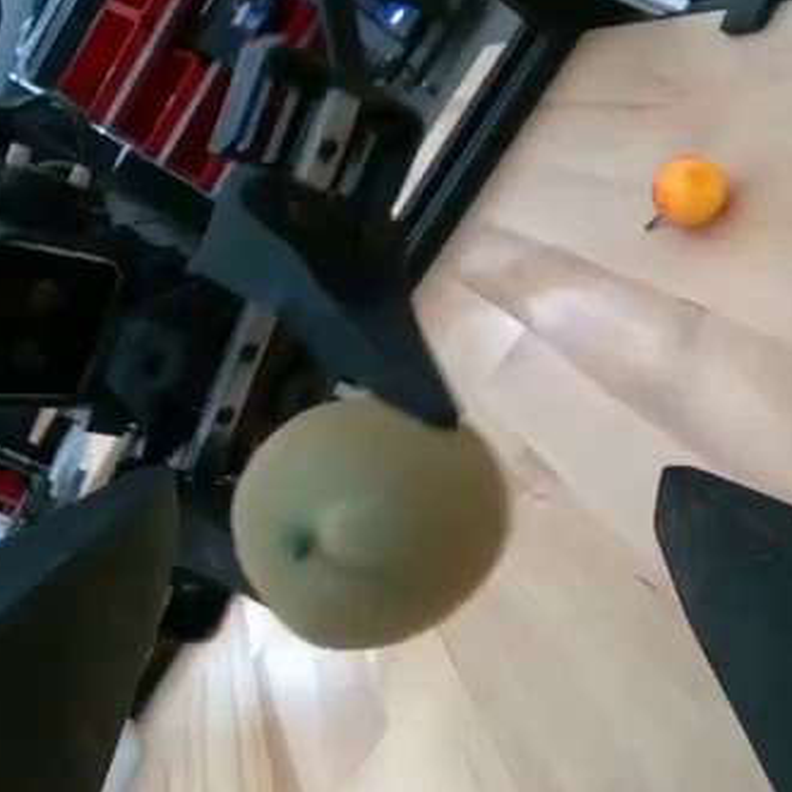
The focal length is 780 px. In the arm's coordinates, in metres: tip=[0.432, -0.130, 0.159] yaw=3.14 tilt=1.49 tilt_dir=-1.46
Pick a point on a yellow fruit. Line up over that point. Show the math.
Yellow fruit: at (370, 498)
Where the gripper would land: right of the image
Offset right in the image: about -0.018 m
Offset up in the image: about 0.026 m
Image right, in the arm's axes = (cos(yaw), sin(yaw)) = (cos(3.14), sin(3.14)) = (-1.000, 0.002)
Image up, in the arm's axes = (-sin(yaw), cos(yaw)) = (-0.002, -1.000)
Move = offset right * image right + offset up * image up = -0.018 * (-1.000, 0.002) + 0.026 * (-0.002, -1.000) = (0.018, -0.026) m
Goal = tip + move = (0.432, -0.130) + (0.018, -0.026) = (0.450, -0.156) m
Length of the move = sqrt(0.018^2 + (-0.026)^2) = 0.032 m
Already lined up (within 0.02 m)? 0.032 >= 0.02, so no
